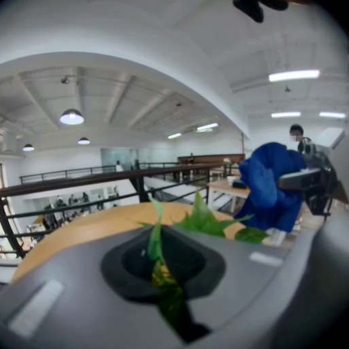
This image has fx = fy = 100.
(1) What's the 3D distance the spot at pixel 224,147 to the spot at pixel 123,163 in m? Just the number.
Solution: 6.43
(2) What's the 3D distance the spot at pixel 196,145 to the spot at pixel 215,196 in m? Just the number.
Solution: 5.26
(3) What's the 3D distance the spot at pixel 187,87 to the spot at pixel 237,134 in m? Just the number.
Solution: 5.33
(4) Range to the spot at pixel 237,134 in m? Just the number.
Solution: 5.26
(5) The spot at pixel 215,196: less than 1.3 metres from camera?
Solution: no
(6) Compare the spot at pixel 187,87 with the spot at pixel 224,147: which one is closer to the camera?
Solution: spot at pixel 187,87
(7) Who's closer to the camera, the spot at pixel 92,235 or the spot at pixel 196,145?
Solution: spot at pixel 92,235
